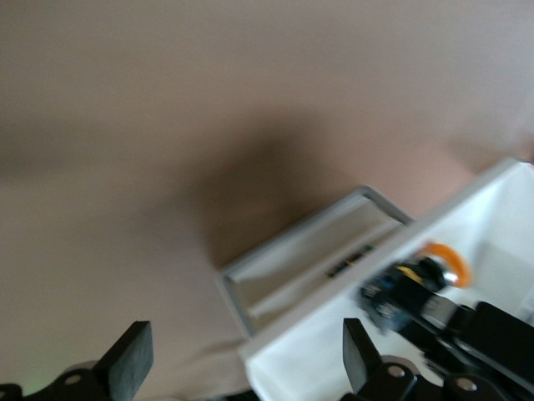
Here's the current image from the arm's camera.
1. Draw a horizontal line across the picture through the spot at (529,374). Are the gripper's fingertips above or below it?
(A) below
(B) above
B
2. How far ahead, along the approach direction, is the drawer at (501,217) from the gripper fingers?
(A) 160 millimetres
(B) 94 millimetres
A
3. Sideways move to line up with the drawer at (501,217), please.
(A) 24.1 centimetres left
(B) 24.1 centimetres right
B
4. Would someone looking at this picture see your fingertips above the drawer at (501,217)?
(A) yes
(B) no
B
